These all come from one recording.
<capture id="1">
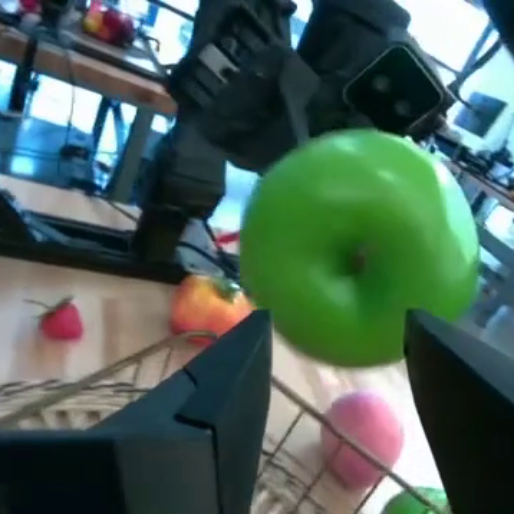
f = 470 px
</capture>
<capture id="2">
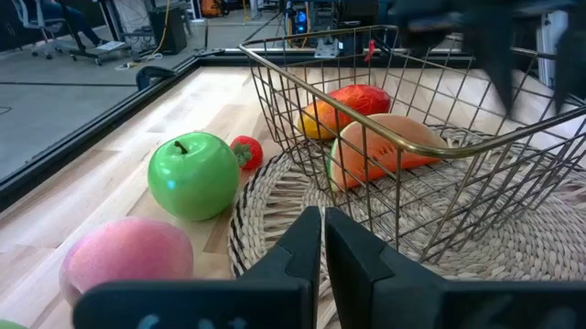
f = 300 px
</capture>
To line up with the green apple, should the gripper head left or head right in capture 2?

left

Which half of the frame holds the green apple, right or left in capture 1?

right

